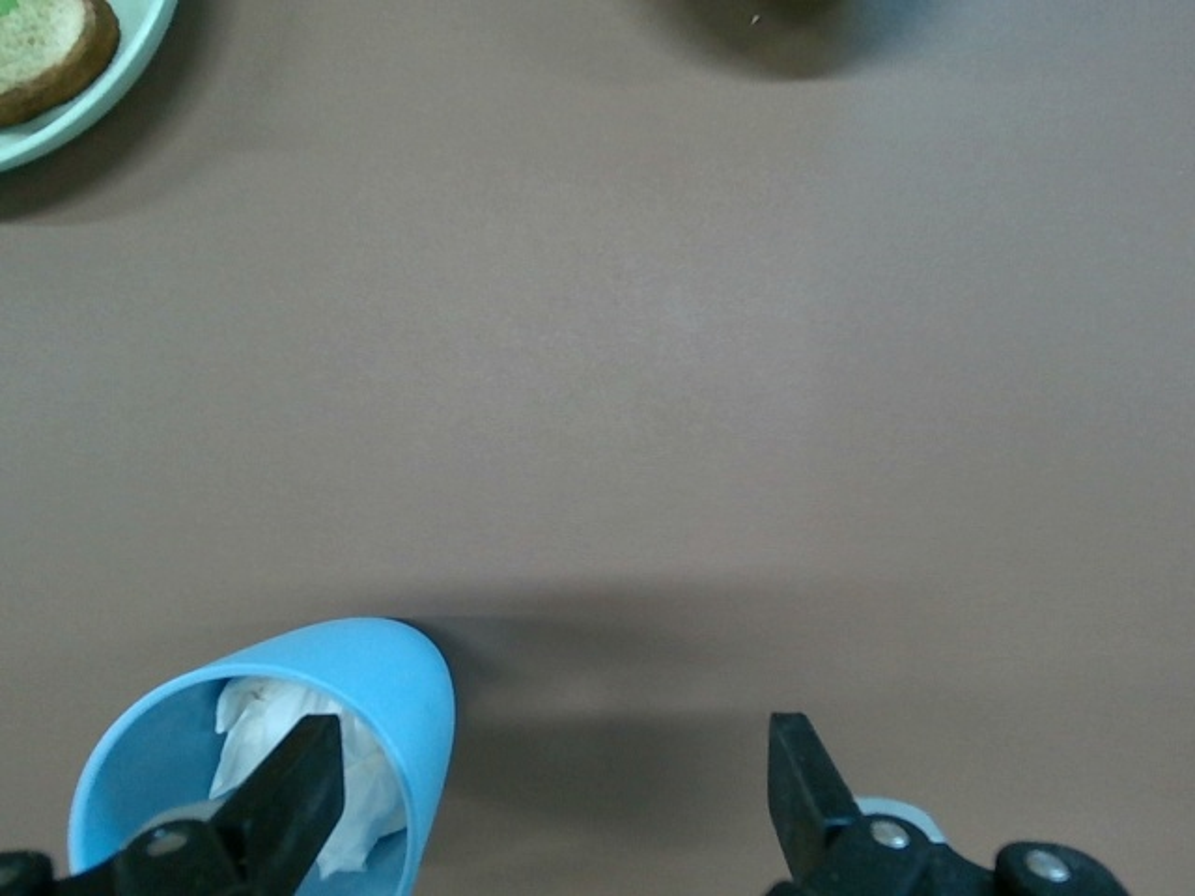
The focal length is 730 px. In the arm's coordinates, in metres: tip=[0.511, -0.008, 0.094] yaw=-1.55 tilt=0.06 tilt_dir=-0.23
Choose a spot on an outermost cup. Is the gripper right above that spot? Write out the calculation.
Outermost cup: pixel (152, 766)
Going straight down, the gripper lands at: (571, 617)
Offset right in the picture ≈ -0.109 m
Offset up in the picture ≈ -0.019 m
Picture right, in the arm's axes = (cos(yaw), sin(yaw)) = (cos(-1.55), sin(-1.55)) = (0.021, -1.000)
Picture up, in the arm's axes = (-sin(yaw), cos(yaw)) = (1.000, 0.021)
Move = offset right · picture right + offset up · picture up = -0.109 · (0.021, -1.000) + (-0.019) · (1.000, 0.021) = (-0.021, 0.109) m
New position = tip + move = (0.511, -0.008) + (-0.021, 0.109) = (0.490, 0.101) m
Length of the move = √((-0.021)² + 0.109²) = 0.111 m
Lined up (within 0.02 m)? 0.111 ≥ 0.02, so no
